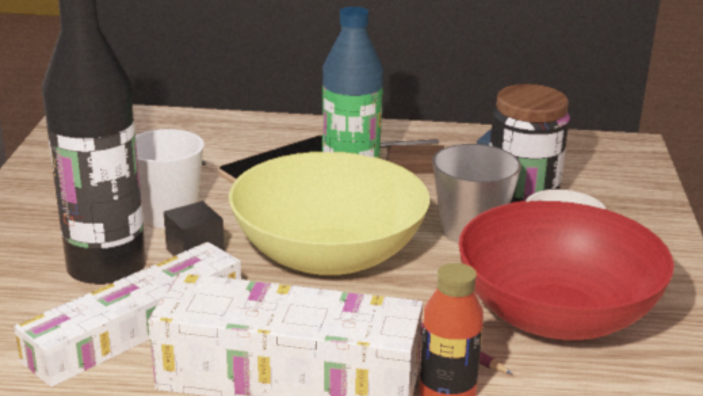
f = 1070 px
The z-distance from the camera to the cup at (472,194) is 1058 millimeters.
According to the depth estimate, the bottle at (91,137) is 950 millimeters from the camera.
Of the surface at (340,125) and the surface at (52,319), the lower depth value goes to the surface at (52,319).
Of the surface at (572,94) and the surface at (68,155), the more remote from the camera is the surface at (572,94).
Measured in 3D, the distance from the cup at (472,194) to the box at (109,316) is 372 millimeters.
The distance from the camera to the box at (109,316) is 904 millimeters.
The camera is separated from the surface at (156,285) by 948 millimeters.
